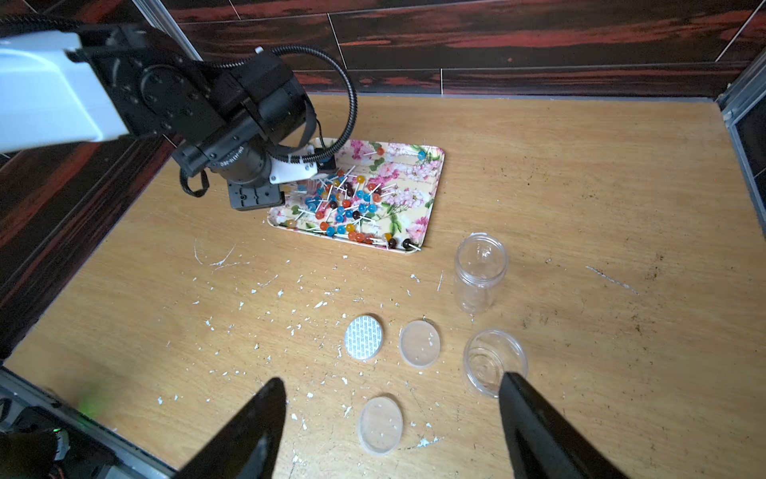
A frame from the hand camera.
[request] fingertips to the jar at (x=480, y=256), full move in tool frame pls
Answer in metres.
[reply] right 0.096 m, down 0.057 m, forward 0.186 m
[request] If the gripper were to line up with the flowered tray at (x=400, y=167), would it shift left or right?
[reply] right
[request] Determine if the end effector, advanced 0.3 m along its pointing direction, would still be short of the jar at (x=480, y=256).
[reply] no
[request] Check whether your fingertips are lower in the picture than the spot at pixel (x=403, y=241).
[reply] yes
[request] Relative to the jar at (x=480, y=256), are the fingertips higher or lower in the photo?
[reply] lower
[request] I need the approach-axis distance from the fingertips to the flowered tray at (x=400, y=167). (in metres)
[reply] 0.444 m
